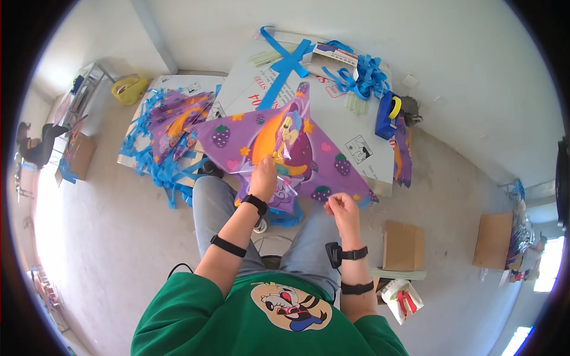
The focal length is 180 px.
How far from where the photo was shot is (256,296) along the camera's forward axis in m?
0.27

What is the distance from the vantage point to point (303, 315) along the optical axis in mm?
248

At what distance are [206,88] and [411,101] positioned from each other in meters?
1.46

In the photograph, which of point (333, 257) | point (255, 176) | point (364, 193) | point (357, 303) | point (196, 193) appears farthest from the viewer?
point (364, 193)

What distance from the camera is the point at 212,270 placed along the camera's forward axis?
329mm

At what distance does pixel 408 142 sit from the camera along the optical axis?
1.02 metres

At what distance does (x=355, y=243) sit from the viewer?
40.0 centimetres

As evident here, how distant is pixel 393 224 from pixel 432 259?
1.841ft

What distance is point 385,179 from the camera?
67.2cm

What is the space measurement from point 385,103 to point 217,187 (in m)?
0.75

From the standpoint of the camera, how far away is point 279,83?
0.69m

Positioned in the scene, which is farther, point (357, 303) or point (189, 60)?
point (189, 60)

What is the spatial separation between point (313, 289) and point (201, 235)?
0.38 m

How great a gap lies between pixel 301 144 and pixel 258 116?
195 mm

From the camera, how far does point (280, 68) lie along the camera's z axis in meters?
0.70

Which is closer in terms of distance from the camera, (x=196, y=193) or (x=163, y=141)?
(x=196, y=193)

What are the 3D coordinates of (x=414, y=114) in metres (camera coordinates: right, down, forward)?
(0.941, -0.519, 1.086)

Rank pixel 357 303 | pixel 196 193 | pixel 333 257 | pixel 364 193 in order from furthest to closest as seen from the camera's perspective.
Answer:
pixel 364 193 → pixel 196 193 → pixel 333 257 → pixel 357 303

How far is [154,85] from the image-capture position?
40.07 inches

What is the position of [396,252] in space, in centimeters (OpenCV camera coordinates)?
(68.4, 45.3, 98.0)

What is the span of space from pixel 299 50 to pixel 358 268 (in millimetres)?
932

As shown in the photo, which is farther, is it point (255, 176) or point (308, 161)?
point (308, 161)

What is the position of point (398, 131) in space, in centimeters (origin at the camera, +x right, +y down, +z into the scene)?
(69.9, -33.1, 101.1)
